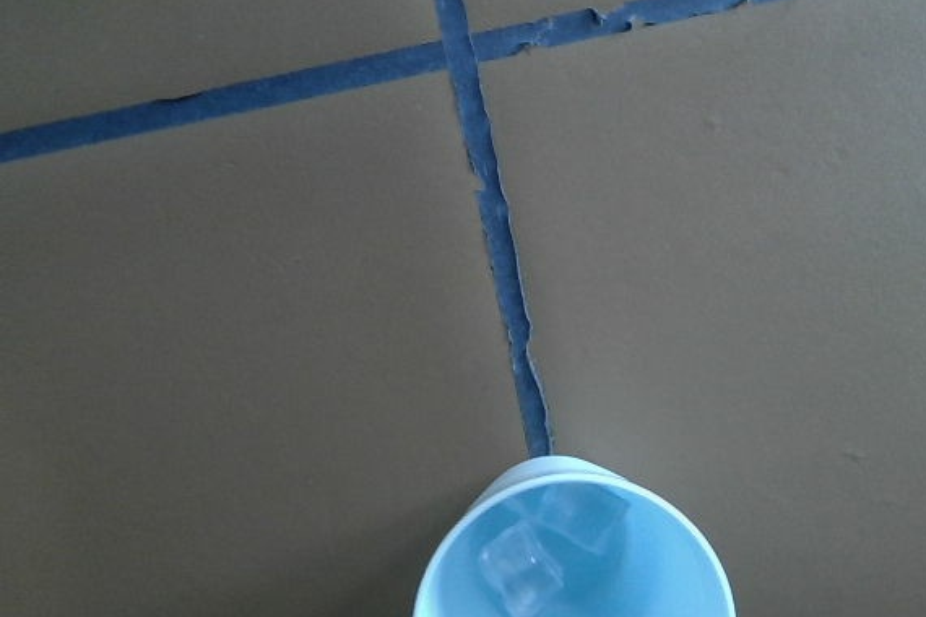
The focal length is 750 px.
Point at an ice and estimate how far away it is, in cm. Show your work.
Pixel: (522, 572)
Edges: (496, 537), (544, 605)
Apparent size = √((544 - 496)² + (605 - 537)²) = 83 px
Real size ≈ 2.8 cm
Depth = focal length × real size / apparent size = 750 × 2.8 / 83 = 25.3 cm
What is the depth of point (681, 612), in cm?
20.8
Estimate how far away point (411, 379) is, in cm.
26.0
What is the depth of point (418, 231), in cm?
25.7
